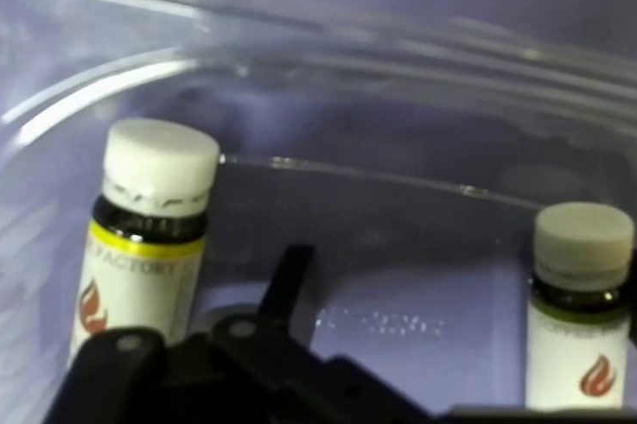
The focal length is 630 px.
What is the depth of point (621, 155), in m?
0.161
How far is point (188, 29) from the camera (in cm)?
13.5
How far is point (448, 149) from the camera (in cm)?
15.4
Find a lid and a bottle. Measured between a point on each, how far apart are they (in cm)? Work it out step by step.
Lid: pixel (161, 154), depth ≈ 12.3 cm
Bottle: pixel (579, 319), depth ≈ 14.9 cm
Offset across the image ≈ 9.8 cm
Depth offset = 14.9 − 12.3 = 2.6 cm
Distance = √(offset across the image² + depth offset²) = √(9.8² + 2.6²) = 10.1 cm
